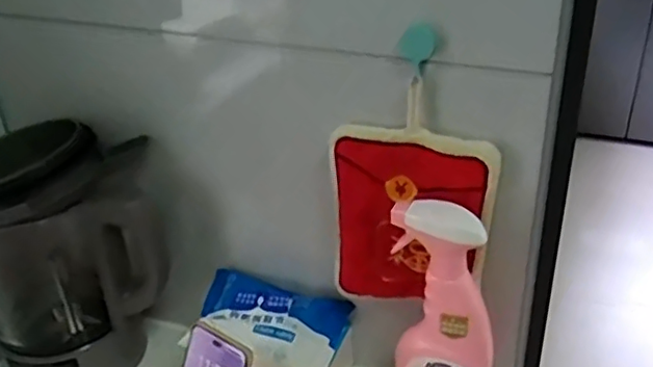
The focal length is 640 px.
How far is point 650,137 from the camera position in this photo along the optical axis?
2515mm

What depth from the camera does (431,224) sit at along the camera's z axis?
53.5 cm

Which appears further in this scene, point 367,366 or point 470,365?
point 367,366

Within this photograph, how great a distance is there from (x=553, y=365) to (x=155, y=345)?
134.4 cm

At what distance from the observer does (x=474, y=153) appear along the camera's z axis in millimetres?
531

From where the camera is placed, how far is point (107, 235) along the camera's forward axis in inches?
27.77

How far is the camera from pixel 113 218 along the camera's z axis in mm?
669

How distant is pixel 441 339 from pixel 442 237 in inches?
4.69

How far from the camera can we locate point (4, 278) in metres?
0.730

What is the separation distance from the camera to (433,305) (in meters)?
0.585

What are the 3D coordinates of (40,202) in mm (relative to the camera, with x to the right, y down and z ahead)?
(-256, 17, 623)

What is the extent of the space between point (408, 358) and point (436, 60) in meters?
0.293

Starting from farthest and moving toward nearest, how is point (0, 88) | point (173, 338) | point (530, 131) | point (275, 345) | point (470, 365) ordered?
point (173, 338) > point (0, 88) > point (275, 345) > point (470, 365) > point (530, 131)

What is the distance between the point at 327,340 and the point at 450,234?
0.703 feet

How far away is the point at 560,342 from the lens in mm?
1840

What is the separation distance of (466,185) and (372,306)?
21.3cm

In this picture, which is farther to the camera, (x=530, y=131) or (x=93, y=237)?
(x=93, y=237)

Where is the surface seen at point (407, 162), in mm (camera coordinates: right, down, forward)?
(73, -18, 564)

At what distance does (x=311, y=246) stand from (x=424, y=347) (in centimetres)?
18.7

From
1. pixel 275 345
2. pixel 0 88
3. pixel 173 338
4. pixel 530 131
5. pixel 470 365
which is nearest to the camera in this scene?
pixel 530 131

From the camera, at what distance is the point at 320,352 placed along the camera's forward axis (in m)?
0.666

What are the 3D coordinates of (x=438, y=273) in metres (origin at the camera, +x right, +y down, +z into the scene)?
(0.101, 0.081, 0.563)
